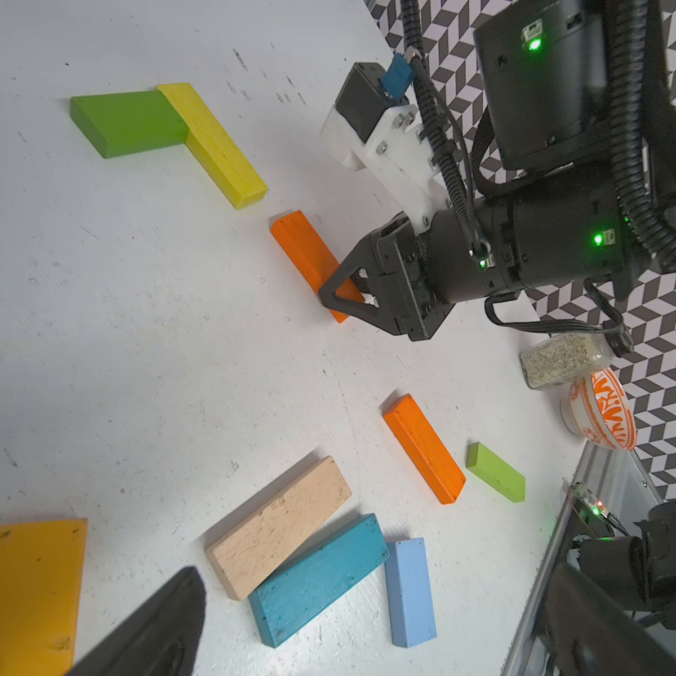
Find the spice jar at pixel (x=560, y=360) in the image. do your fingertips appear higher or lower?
lower
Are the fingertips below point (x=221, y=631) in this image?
no
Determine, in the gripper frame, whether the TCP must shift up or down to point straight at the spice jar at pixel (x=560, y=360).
down
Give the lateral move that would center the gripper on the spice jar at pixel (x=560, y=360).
239 millimeters to the right
